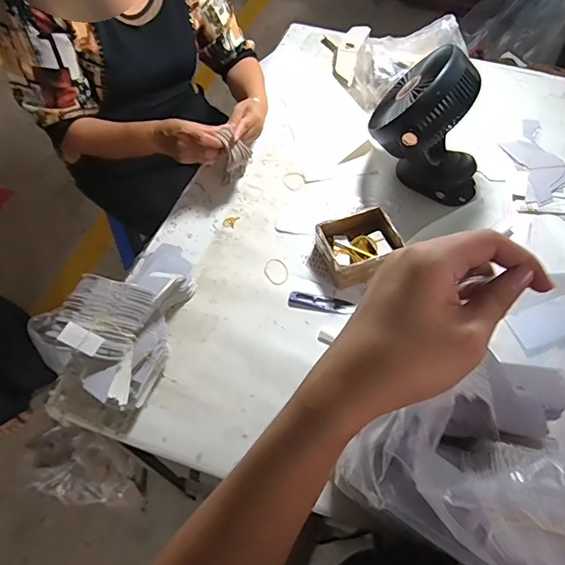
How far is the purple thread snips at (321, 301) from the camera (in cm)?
73.9
